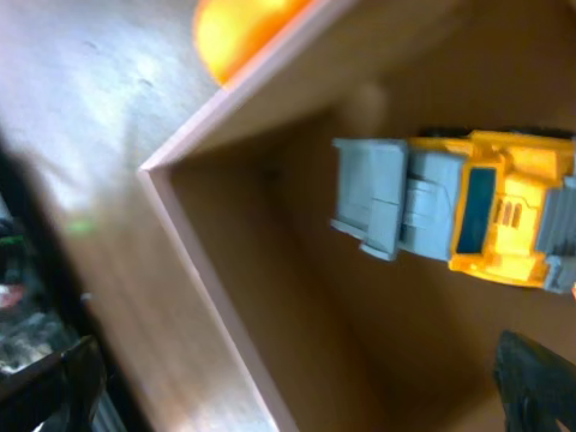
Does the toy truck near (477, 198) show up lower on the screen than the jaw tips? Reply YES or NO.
NO
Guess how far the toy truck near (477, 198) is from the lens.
13.9 cm
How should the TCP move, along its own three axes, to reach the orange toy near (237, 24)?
2.7 cm left, 7.7 cm up and 14.6 cm forward
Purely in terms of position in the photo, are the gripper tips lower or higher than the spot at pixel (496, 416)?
higher
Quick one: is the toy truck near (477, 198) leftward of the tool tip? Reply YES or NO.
NO
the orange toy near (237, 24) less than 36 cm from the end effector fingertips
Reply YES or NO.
YES
